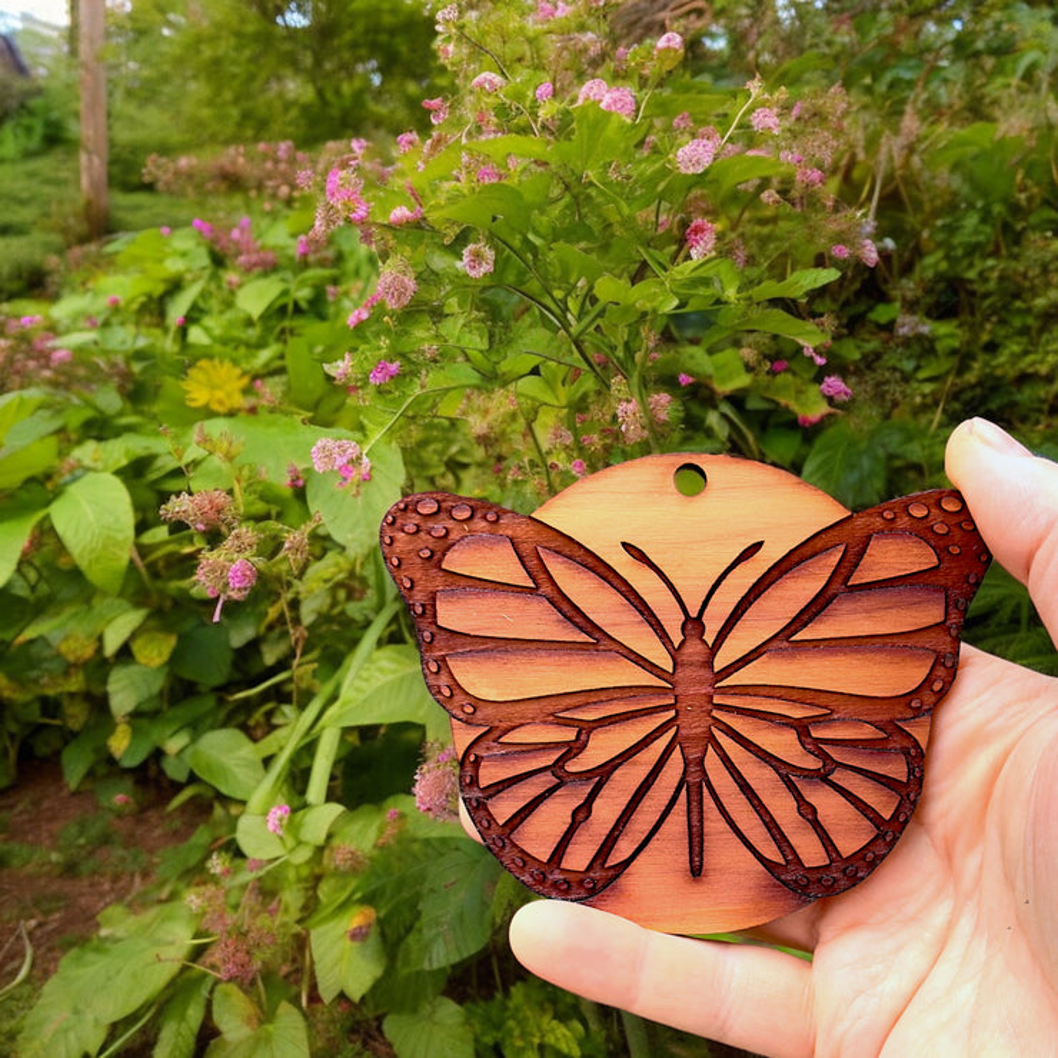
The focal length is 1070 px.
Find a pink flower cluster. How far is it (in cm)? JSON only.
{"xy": [238, 245], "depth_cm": 103.2}
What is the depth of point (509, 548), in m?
0.40
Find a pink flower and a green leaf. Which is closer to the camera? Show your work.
Pink flower: pixel (438, 782), depth ≈ 45.3 cm
Green leaf: pixel (453, 908), depth ≈ 52.4 cm
Compare the depths: 45.3 < 52.4
Closer to the camera: pink flower
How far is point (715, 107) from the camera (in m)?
0.47
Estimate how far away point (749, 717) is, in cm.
40.6
